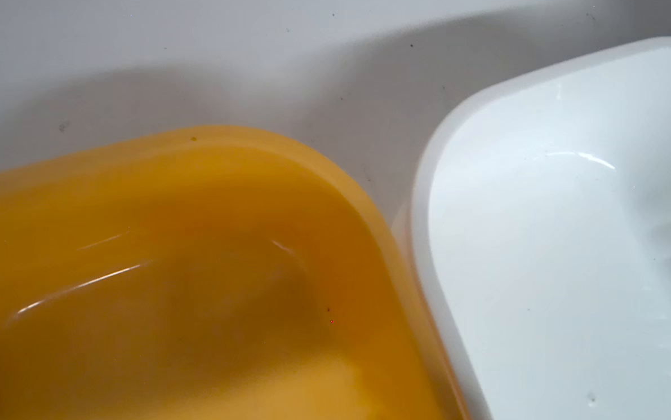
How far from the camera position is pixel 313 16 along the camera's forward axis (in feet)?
0.658

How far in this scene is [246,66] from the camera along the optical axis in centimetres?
18.7

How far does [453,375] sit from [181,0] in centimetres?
19.6

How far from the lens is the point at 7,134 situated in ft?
0.527

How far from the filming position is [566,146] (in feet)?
0.638

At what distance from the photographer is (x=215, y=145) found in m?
0.104

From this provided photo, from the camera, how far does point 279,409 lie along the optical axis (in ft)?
0.475

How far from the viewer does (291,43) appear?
0.194 meters

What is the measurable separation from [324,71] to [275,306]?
11.0cm

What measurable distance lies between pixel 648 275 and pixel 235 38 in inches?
9.11

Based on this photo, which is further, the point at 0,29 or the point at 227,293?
the point at 0,29

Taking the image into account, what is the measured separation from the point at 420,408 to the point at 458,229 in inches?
3.60

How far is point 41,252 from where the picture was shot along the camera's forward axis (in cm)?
12.0

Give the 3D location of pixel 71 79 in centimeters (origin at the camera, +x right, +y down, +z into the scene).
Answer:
(-11.7, -5.3, 17.2)

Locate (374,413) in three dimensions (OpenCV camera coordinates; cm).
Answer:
(1.5, 7.4, 14.3)

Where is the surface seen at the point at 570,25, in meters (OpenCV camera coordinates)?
(0.138, -0.100, 0.228)

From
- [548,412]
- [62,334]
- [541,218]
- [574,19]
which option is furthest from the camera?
[574,19]

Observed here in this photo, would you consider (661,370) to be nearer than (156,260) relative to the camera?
No

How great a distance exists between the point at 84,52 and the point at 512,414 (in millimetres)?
242

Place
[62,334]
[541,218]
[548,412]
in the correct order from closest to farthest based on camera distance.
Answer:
[62,334], [548,412], [541,218]

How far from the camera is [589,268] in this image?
183 millimetres

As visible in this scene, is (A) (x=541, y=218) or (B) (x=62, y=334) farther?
(A) (x=541, y=218)

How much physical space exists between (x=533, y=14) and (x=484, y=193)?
11.4cm
